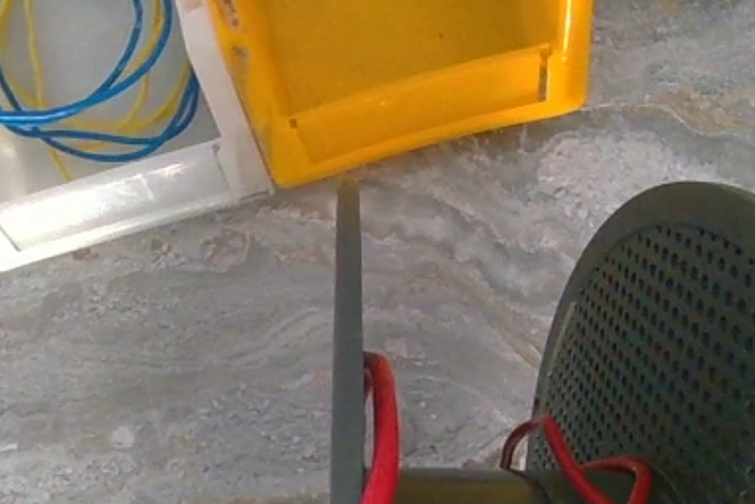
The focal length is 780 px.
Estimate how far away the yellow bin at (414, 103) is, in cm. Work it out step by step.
Real size ≈ 12.6 cm
Edge pixels: (216, 36), (589, 36)
Apparent size = 589 - 216 = 373 px
Depth = focal length * real size / apparent size = 780 * 12.6 / 373 = 26.3 cm
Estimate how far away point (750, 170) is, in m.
0.306
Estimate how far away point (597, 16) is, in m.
0.311
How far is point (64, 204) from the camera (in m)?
0.295
